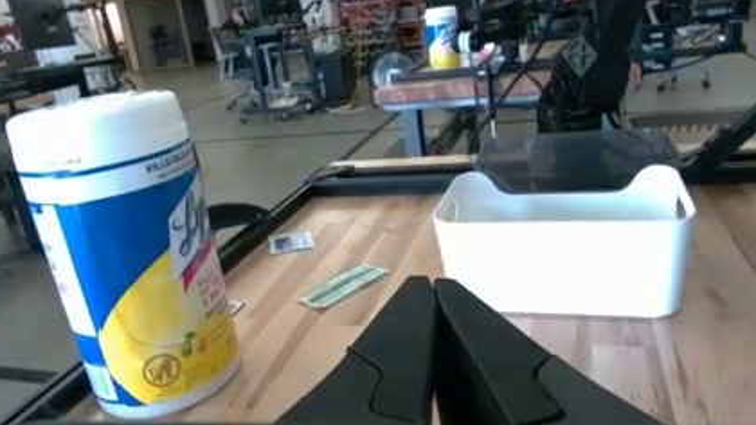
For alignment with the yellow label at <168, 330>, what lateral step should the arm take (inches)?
left by 6.1 in

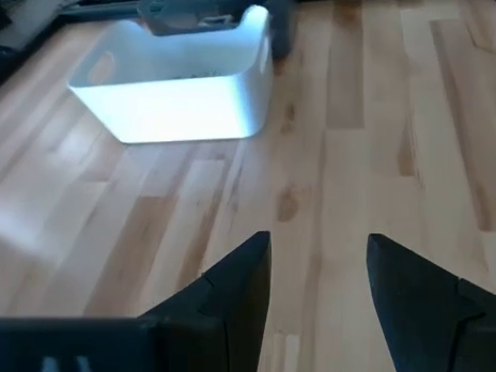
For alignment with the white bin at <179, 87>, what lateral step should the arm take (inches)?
left by 4.6 in

